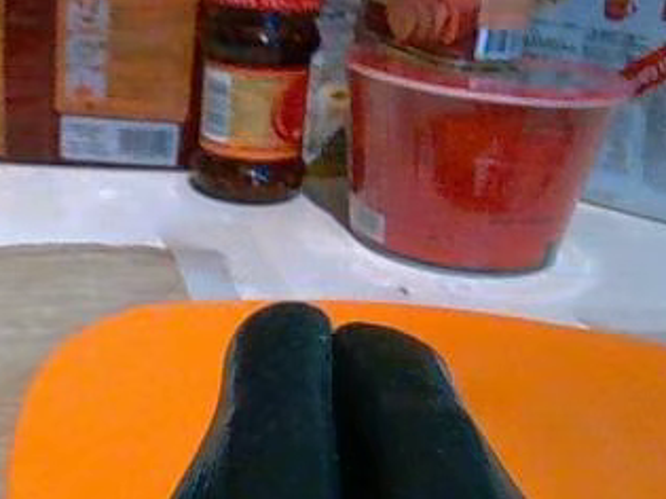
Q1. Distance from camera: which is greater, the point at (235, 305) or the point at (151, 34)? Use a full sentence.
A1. When the point at (235, 305) and the point at (151, 34) are compared by camera distance, the farther is the point at (151, 34).

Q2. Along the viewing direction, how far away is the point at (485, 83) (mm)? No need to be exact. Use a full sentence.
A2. The photo places the point at (485, 83) at a depth of 371 mm.

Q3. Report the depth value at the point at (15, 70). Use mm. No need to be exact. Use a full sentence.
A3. Relative to the camera, the point at (15, 70) sits at a depth of 443 mm.

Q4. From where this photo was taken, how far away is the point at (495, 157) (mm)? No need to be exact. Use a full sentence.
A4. From where the picture was taken, the point at (495, 157) is about 367 mm away.

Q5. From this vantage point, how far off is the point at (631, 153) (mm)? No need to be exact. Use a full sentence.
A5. Looking through the camera, the point at (631, 153) is about 489 mm away.

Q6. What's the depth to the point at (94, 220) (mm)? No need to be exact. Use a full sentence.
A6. The camera is separated from the point at (94, 220) by 408 mm.

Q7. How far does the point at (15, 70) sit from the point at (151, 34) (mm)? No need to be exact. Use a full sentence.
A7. Taking depth into account, the point at (151, 34) and the point at (15, 70) are 74 mm apart.

